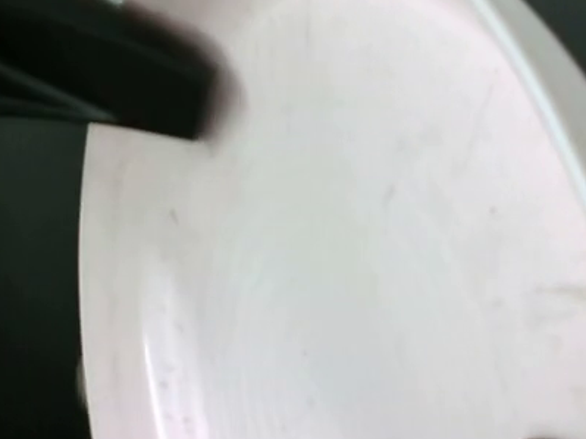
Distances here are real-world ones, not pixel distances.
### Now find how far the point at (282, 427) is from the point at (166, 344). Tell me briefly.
Best guess: 5.4 cm.

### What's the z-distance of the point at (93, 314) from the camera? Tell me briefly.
It's roughly 26.0 cm from the lens.

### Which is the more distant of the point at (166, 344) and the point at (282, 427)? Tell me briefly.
The point at (166, 344) is further away.

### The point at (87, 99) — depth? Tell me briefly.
19.6 cm from the camera.

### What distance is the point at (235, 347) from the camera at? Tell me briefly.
The depth is 22.9 cm.

